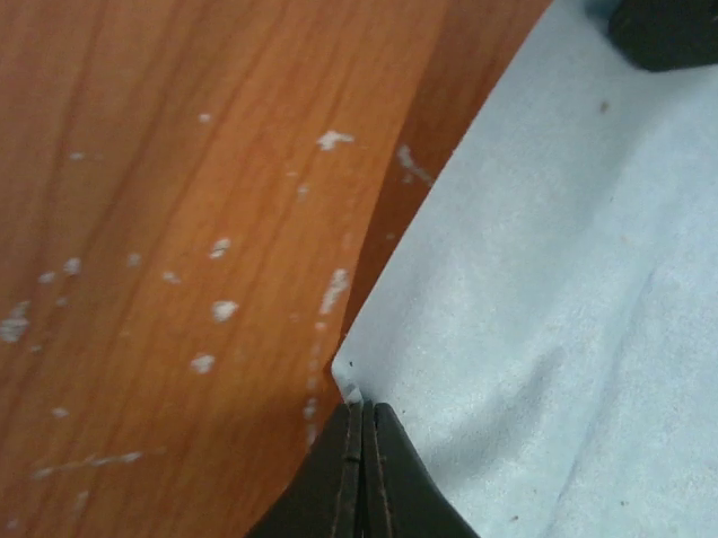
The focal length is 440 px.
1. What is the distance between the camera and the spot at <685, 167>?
Maybe 4.0 in.
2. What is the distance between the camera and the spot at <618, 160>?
Maybe 4.0 in.
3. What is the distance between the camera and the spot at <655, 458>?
Maybe 4.0 in.
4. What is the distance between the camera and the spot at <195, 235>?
Maybe 3.8 in.
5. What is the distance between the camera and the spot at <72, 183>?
Maybe 3.7 in.
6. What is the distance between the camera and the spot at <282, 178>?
Maybe 3.9 in.
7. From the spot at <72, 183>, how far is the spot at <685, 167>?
Roughly 5.4 in in a straight line.
